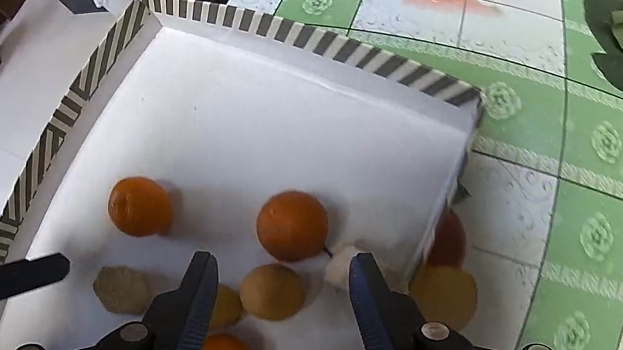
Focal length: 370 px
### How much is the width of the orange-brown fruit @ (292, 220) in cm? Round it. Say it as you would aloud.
Three centimetres

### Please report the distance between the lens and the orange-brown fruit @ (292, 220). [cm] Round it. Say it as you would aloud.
Fifteen centimetres

